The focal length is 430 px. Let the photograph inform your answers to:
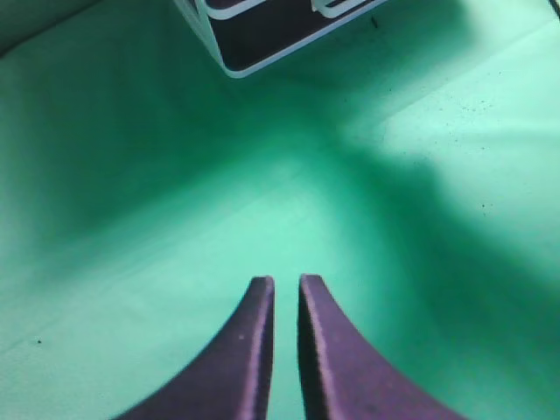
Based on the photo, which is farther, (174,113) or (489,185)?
(174,113)

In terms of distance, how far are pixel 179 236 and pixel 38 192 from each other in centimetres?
17.9

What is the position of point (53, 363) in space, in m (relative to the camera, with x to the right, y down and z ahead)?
(-0.217, 0.161, 0.416)

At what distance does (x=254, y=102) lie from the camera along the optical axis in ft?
1.716

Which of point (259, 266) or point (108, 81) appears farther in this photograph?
point (108, 81)

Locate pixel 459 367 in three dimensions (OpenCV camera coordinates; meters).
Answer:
(0.159, 0.151, 0.384)

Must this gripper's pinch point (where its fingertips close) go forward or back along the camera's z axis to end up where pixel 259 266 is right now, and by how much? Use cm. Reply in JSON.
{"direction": "forward", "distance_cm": 31.8}

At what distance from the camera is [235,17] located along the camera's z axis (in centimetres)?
46.6

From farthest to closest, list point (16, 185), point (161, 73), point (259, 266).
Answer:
point (161, 73) → point (16, 185) → point (259, 266)

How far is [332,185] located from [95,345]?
287mm

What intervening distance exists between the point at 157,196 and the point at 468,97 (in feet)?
1.218

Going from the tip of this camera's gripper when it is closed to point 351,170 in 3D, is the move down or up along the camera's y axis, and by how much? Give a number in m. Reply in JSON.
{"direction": "up", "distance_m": 0.060}

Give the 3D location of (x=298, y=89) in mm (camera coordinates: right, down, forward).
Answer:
(23, -129, 525)

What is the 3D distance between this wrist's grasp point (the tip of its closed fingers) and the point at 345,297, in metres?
0.310

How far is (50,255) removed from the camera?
0.463m

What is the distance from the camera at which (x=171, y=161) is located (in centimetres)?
49.8

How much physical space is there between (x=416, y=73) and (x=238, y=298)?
0.334 metres

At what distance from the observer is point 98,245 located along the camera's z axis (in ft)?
1.519

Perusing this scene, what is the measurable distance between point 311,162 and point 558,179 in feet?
0.834

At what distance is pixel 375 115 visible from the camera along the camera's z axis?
0.499 m

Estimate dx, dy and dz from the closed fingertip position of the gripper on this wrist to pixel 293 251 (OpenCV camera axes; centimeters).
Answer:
(1.2, 2.6, 32.1)

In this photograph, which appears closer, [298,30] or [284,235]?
[284,235]

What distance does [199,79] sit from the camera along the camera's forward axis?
545 millimetres

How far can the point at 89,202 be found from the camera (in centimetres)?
48.5

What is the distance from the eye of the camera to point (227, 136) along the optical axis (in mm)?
506

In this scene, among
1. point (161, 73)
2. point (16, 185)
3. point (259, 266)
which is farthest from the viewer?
point (161, 73)

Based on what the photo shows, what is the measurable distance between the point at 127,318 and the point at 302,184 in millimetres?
225
